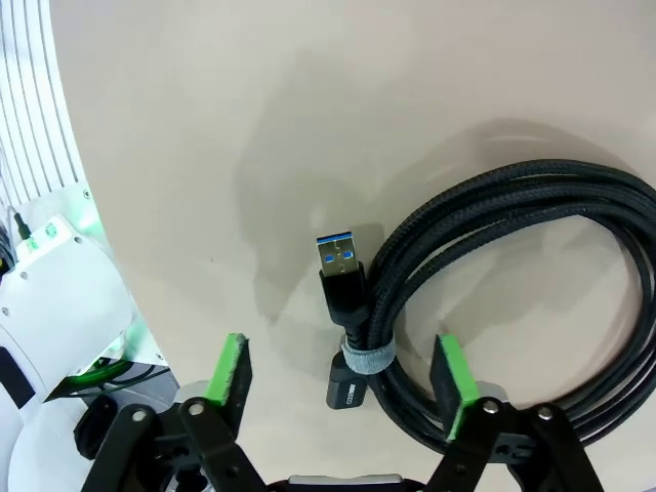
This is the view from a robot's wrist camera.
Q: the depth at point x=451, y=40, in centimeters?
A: about 9.7 cm
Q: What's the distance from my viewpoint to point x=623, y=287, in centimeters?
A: about 12.0 cm
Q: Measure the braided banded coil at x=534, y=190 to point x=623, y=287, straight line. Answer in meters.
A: about 0.070 m
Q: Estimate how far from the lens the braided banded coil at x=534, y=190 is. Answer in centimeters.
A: about 10.2 cm
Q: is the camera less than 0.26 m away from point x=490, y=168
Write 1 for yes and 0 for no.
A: 1
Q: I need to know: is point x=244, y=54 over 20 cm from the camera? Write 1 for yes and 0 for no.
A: 0
